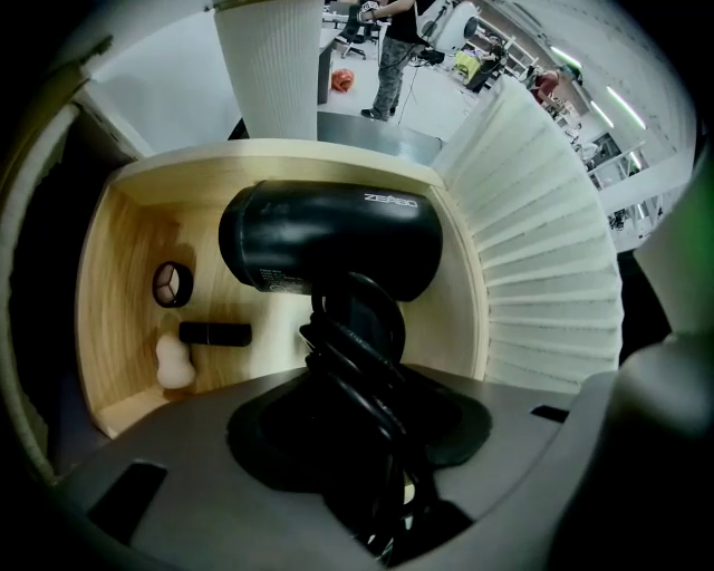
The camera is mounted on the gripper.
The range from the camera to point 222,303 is 5.8 inches.
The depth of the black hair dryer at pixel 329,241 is 3.2 inches.
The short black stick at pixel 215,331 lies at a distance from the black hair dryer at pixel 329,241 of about 5.7 inches.
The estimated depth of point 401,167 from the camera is 3.7 inches.
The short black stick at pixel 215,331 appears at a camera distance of 5.1 inches.
